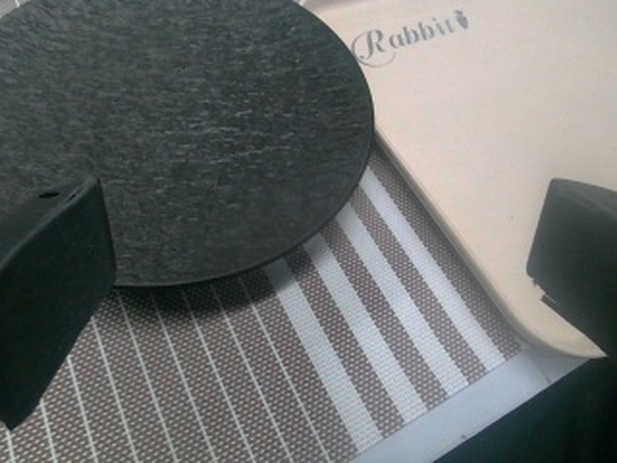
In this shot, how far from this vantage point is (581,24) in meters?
0.315

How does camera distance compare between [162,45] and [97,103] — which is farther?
[162,45]

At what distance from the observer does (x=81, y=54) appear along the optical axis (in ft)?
0.720

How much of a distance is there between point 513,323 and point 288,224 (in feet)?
0.363

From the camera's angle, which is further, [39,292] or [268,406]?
[268,406]

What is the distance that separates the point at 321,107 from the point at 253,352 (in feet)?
0.426

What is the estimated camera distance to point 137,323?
0.171 m

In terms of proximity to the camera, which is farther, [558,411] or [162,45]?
[162,45]

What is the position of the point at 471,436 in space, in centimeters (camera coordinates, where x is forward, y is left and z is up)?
(17.0, -6.6, -8.3)

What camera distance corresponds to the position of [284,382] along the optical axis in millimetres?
169

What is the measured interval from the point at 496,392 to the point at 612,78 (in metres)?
0.243

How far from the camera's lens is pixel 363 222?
212 mm

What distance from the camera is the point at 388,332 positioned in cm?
18.6

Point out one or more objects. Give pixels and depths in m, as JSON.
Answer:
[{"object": "plate", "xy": [155, 124], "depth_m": 0.209}]

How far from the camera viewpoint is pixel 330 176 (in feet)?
0.650

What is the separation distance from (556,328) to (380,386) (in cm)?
9.1

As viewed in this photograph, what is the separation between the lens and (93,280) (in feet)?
0.251

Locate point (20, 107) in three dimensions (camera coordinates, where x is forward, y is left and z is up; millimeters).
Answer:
(195, 139, 60)
